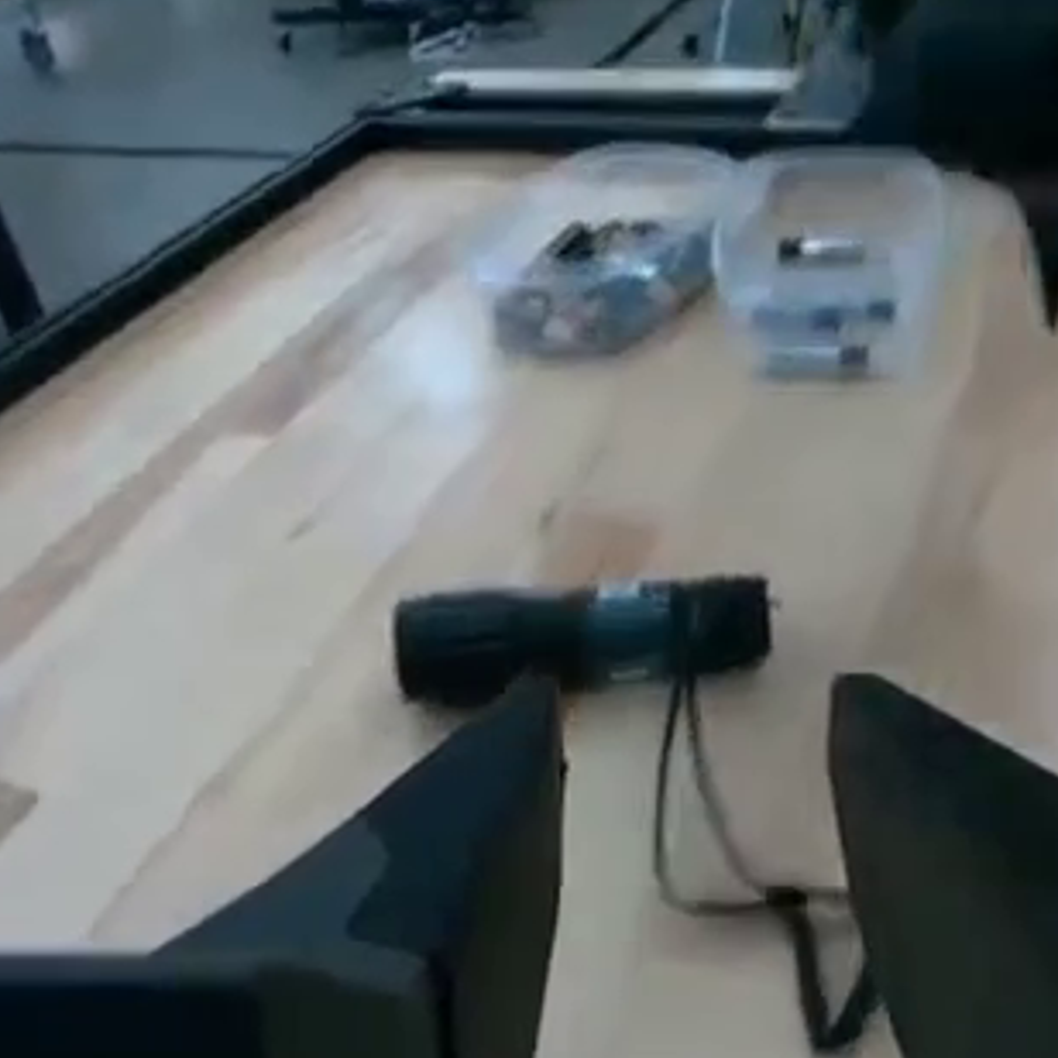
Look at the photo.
Operator: What size is the black flashlight along its longest edge?
Robot: 10.9 centimeters
Operator: How wide is the black flashlight from the gripper's point of view?
Robot: 2.9 centimeters
